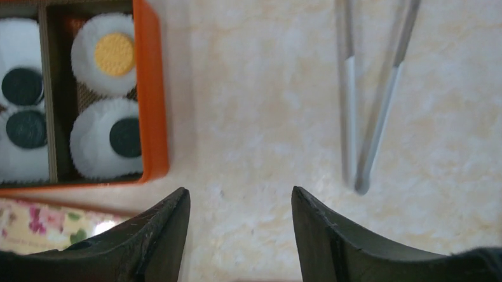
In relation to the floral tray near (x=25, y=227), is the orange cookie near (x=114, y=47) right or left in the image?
right
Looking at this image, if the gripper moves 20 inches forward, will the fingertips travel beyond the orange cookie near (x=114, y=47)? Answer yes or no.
yes
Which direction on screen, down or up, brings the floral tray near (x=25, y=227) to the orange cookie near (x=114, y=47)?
up
